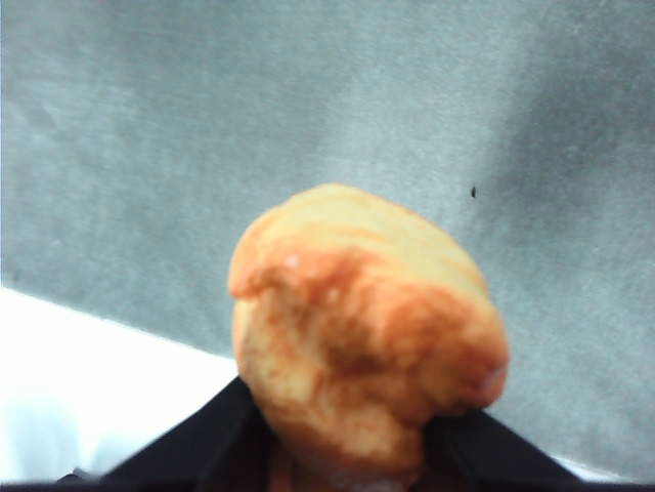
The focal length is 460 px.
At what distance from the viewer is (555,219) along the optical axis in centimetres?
22.9

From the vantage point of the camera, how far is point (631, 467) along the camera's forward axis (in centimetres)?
22.7

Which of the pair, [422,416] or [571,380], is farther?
[571,380]

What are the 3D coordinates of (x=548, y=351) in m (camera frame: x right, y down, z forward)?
(0.108, 0.054, 0.236)

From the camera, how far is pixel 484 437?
0.076 m

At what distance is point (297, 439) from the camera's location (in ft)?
0.254

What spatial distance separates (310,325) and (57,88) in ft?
1.119

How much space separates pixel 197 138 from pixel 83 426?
0.784 ft

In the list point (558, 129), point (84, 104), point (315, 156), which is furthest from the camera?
point (84, 104)

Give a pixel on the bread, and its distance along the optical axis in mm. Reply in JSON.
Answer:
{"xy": [363, 328], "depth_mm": 73}

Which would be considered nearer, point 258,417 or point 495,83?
point 258,417

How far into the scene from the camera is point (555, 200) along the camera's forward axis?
0.229m

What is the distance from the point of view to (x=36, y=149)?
342mm

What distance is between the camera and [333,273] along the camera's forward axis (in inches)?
2.99

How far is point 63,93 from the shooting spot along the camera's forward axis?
0.327 m

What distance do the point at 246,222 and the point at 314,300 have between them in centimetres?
22.1

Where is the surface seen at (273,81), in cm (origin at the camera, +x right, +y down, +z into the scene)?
(-3.6, -9.6, 27.2)

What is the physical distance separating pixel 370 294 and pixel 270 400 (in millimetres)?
26
